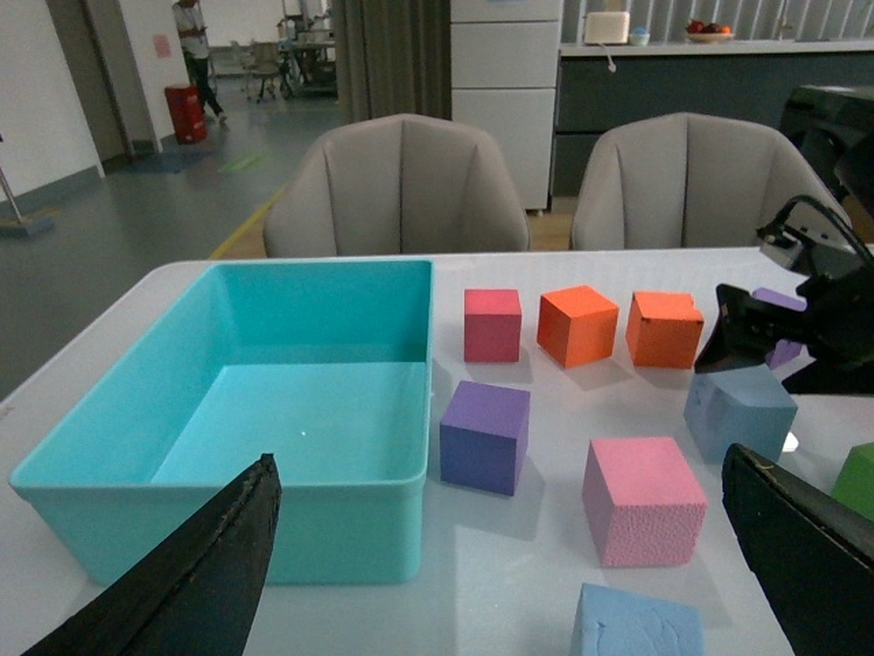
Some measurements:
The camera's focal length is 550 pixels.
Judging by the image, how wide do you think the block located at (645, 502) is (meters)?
0.085 meters.
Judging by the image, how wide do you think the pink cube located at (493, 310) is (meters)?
0.058 meters.
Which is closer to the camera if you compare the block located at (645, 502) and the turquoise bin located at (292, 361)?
The block.
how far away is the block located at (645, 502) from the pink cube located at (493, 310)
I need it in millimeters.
269 millimeters.
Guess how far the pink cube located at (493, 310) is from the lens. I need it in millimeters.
561 millimeters.
